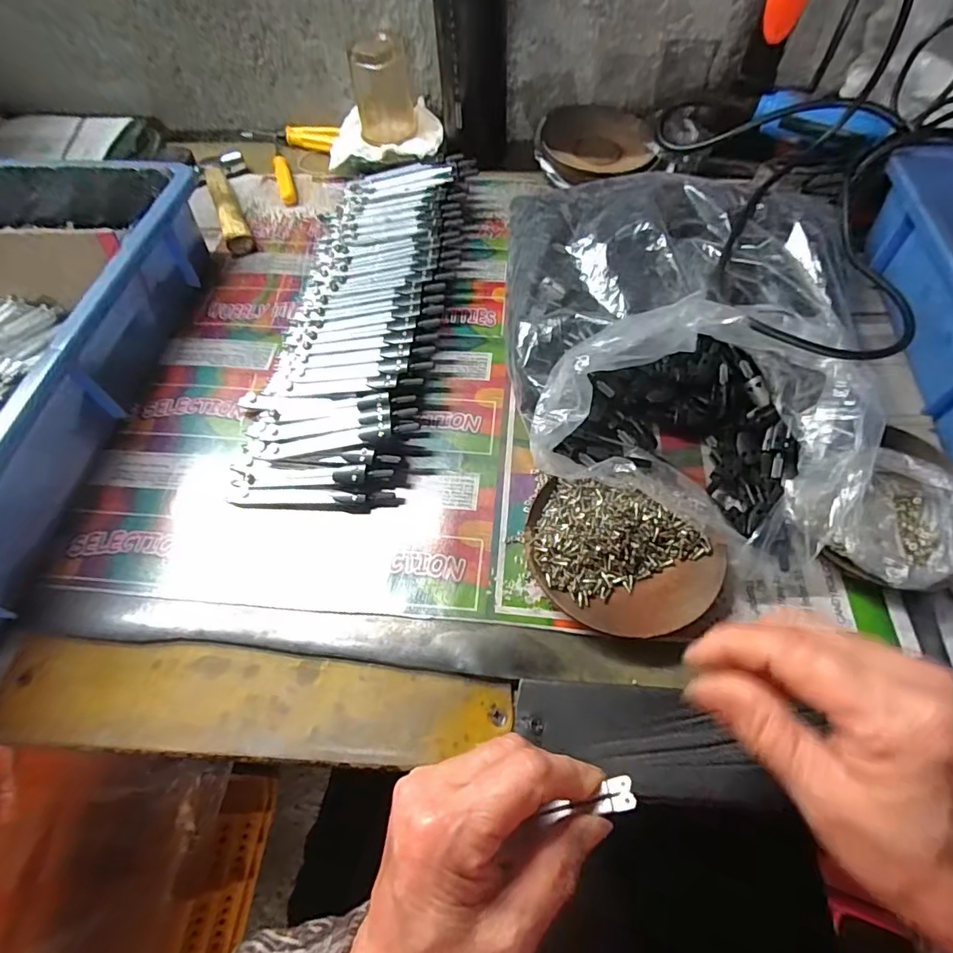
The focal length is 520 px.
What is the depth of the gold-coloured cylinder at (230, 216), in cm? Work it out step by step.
Endpoints: (207, 165), (244, 256)
Physical size: about 9.7 cm
Size in pixels = sqrt((244 - 207)^2 + (256 - 165)^2) = 98 px
Depth = focal length * physical size / size in pixels = 520 * 9.7 / 98 = 51.5 cm
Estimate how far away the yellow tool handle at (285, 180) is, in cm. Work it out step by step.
Endpoints: (277, 153), (291, 206)
Physical size: about 5.7 cm
Size in pixels = sqrt((291 - 277)^2 + (206 - 153)^2) = 55 px
Depth = focal length * physical size / size in pixels = 520 * 5.7 / 55 = 53.9 cm
